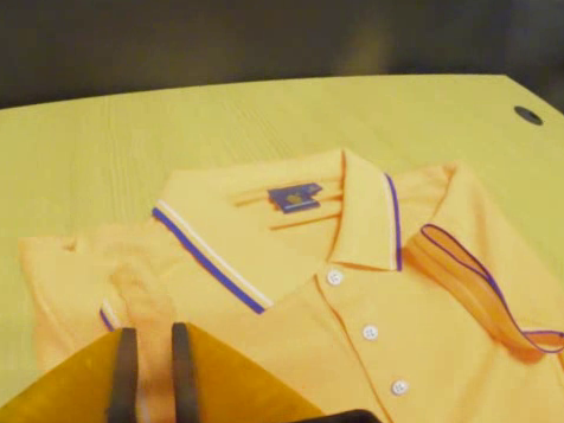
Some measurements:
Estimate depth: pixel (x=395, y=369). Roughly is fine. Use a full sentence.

From the look of it, pixel (x=395, y=369) is 18 centimeters from the camera.

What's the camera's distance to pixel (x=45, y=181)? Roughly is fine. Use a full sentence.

Pixel (x=45, y=181) is at a depth of 25 centimeters.

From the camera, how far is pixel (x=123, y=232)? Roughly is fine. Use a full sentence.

The scene depth at pixel (x=123, y=232) is 23 centimeters.

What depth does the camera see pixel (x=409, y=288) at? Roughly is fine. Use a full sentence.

Measured from the camera, pixel (x=409, y=288) is 22 centimeters away.

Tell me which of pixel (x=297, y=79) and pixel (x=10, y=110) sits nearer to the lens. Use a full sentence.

Between pixel (x=297, y=79) and pixel (x=10, y=110), the one closer to the camera is pixel (x=10, y=110).

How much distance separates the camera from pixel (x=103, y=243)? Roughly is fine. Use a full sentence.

The estimated depth of pixel (x=103, y=243) from the camera is 22 centimeters.

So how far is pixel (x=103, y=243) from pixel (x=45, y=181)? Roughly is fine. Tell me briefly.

Straight-line distance, pixel (x=103, y=243) to pixel (x=45, y=181): 9 centimeters.

